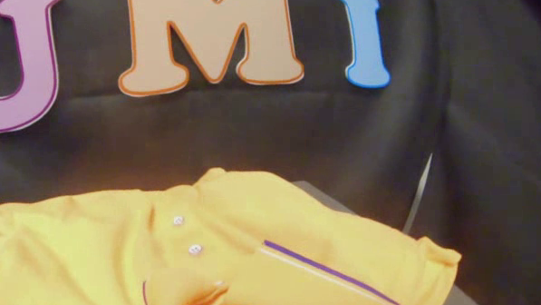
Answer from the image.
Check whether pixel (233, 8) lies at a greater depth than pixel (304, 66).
no
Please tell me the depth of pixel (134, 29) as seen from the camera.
40.2 centimeters
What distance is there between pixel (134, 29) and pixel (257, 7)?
21.6 centimeters
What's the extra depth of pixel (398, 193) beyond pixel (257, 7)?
31.5 centimeters
